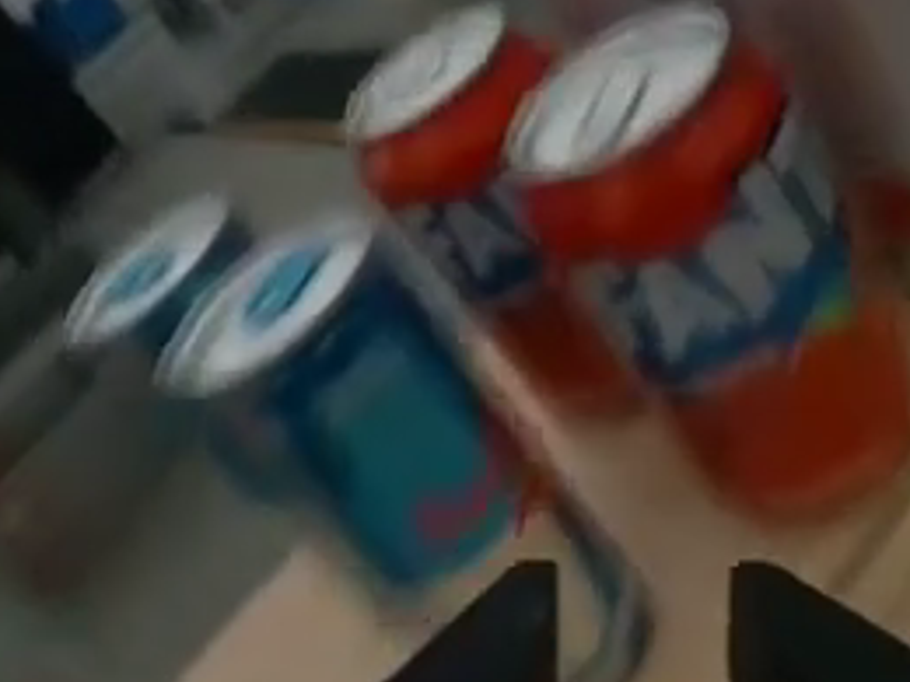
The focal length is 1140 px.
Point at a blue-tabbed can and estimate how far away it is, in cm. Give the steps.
Pixel: (351, 414)
Opposite edges: (333, 548), (505, 416)
Span in the image = sqrt((505 - 333)**2 + (548 - 416)**2) = 217 px
Actual span ~ 4.8 cm
Distance = focal length * actual span / span in the image = 1140 * 4.8 / 217 = 25.2 cm
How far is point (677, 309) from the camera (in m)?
0.250
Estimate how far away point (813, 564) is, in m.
0.291
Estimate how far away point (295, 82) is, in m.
4.126
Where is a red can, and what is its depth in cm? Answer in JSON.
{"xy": [439, 99], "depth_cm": 30.1}
